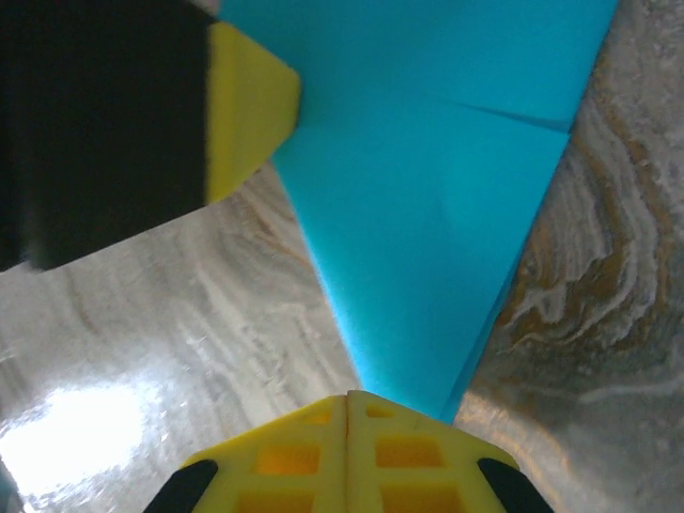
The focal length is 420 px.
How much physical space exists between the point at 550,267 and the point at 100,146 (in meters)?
0.09

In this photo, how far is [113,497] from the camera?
205mm

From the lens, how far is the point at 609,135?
80mm

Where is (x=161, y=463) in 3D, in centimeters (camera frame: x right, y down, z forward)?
(-7.8, 8.9, 17.8)

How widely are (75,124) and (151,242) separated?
93 millimetres

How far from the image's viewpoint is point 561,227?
0.09 m

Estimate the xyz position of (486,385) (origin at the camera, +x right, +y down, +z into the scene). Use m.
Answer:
(0.035, 0.031, 0.100)

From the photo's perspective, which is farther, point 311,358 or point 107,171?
point 311,358

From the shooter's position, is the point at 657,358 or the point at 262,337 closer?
the point at 657,358

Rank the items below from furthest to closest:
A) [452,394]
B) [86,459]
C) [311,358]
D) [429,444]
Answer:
[86,459] > [311,358] > [452,394] > [429,444]

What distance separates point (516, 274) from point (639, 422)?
1.52 inches

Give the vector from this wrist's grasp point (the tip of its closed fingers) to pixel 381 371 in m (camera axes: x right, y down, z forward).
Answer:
(0.009, -0.005, 0.018)

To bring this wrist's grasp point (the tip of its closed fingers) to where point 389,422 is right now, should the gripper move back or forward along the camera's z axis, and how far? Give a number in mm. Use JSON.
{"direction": "back", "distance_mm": 18}

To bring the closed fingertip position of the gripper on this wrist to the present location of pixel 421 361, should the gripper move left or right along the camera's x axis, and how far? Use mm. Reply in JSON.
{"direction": "right", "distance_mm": 19}

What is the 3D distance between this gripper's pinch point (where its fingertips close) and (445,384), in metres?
0.03

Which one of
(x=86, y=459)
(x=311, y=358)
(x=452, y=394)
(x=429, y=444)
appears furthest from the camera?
(x=86, y=459)

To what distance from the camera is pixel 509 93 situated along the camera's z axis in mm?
87

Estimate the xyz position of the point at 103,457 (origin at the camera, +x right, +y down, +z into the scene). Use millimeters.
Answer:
(-119, 99, 204)

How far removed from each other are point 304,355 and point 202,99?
7.9 cm

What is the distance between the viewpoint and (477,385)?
0.334 feet

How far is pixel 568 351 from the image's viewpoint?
0.09m

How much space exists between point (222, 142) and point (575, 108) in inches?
2.76

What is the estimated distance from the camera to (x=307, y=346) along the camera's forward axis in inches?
4.98

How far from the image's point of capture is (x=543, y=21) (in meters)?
0.08

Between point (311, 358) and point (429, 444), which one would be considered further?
point (311, 358)

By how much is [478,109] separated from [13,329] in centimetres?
26.5

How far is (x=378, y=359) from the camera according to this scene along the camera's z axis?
0.363 feet
